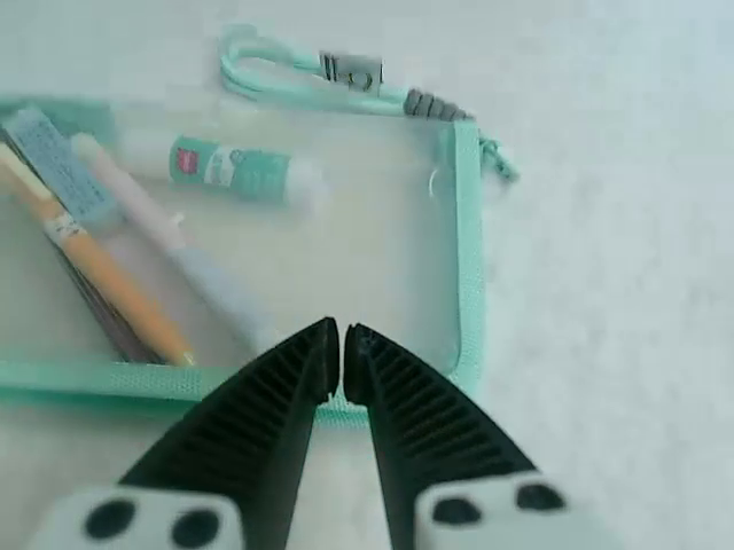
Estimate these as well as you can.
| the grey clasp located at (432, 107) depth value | 28.9 centimetres |
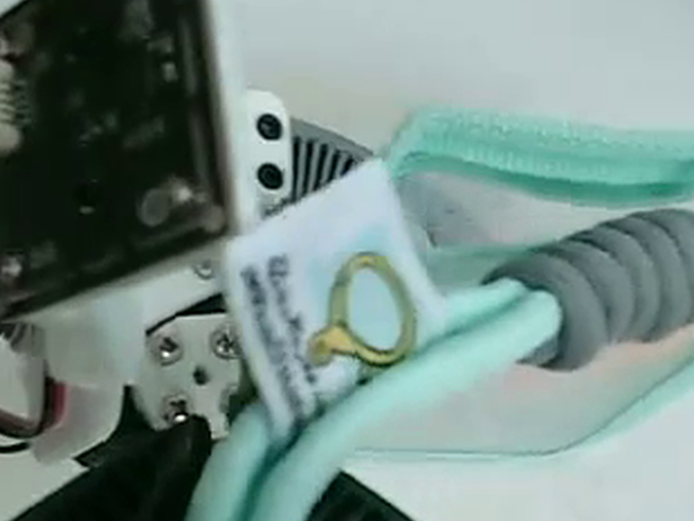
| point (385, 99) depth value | 40.9 centimetres |
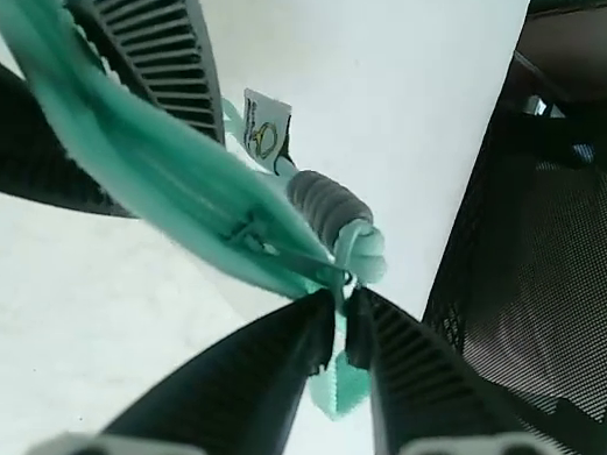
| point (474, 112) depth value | 41.4 centimetres |
